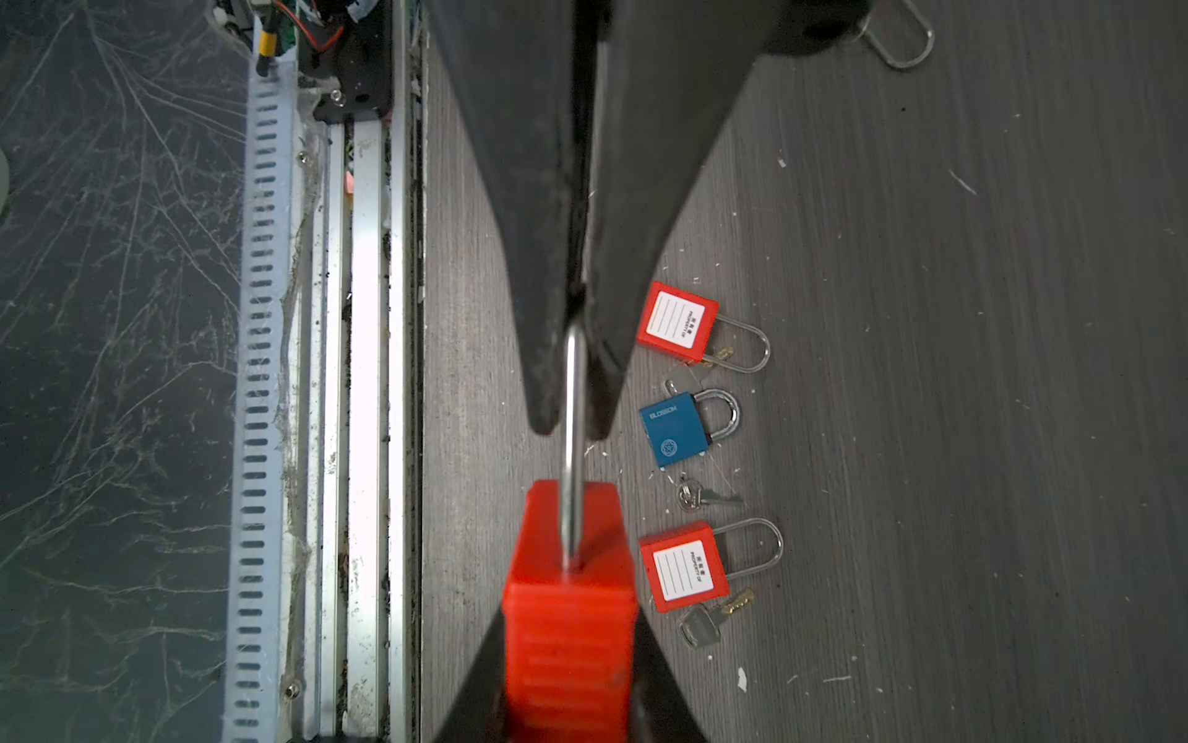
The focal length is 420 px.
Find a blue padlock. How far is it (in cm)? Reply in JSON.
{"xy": [675, 434], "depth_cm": 26.5}
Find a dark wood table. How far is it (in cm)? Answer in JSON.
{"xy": [964, 451], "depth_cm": 26.3}
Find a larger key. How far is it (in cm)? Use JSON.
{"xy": [698, 627], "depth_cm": 26.5}
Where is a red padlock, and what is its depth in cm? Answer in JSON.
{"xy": [570, 618], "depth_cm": 6.3}
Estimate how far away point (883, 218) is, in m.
0.28
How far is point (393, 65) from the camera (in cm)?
32.2
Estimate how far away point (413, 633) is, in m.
0.29
